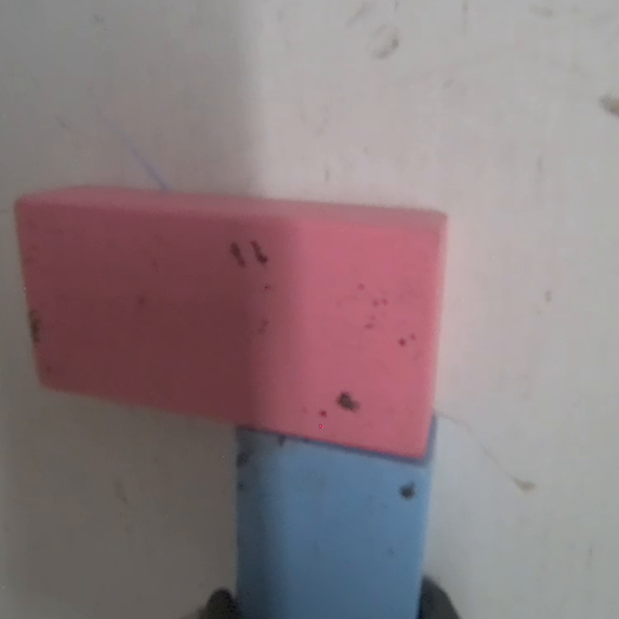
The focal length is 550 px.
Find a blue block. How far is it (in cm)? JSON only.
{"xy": [330, 516], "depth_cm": 7.9}
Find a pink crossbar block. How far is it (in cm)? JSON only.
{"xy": [232, 314], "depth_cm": 7.3}
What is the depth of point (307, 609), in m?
0.083
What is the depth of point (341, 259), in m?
0.068
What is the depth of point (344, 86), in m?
0.076
